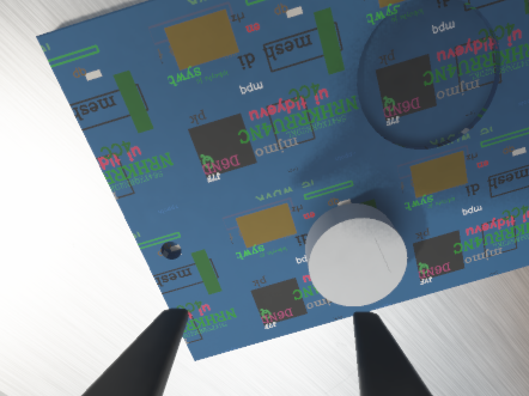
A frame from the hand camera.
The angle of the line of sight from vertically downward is 20 deg.
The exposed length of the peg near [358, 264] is 13 millimetres.
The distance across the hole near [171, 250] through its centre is 7 millimetres.
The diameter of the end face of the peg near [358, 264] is 32 millimetres.
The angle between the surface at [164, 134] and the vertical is 90 deg.
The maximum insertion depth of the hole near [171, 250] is 5 millimetres.
